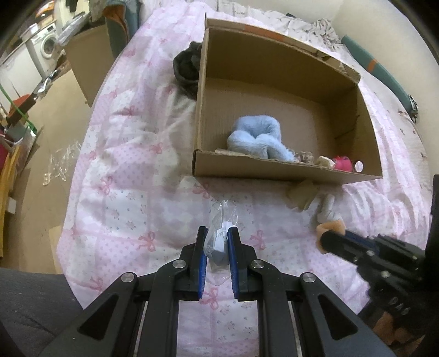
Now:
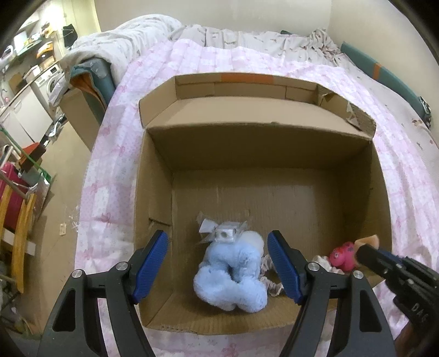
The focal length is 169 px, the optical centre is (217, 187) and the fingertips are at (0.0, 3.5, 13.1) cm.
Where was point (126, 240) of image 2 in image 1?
[147, 129]
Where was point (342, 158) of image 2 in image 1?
[334, 94]
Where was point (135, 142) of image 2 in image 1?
[159, 62]
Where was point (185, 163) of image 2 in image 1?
[218, 69]
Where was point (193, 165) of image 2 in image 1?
[223, 72]
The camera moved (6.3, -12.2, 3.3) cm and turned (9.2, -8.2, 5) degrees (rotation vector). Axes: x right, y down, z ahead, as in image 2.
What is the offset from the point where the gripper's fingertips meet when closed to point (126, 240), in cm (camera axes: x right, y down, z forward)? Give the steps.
Same point in image 1: (147, 129)
Lens distortion: too large to triangulate
Estimated depth ≈ 22.1 cm
Right of the camera ≈ -13.9 cm
Down from the camera ≈ 8.1 cm
From the fingertips = (right, down, depth) - fingertips = (-13.9, 8.1, 22.1) - (0.0, 3.5, 13.1) = (-13.9, 4.6, 9.0) cm
Would closing now pinch that exact spot? no
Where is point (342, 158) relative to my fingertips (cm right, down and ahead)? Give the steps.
Same point in image 1: (334, 94)
Lens distortion: too large to triangulate
Estimated depth ≈ 19.9 cm
Right of the camera ≈ 18.5 cm
Down from the camera ≈ -4.3 cm
From the fingertips = (right, down, depth) - fingertips = (18.5, -4.3, 19.9) - (0.0, 3.5, 13.1) = (18.5, -7.8, 6.8) cm
Would closing now pinch that exact spot? no
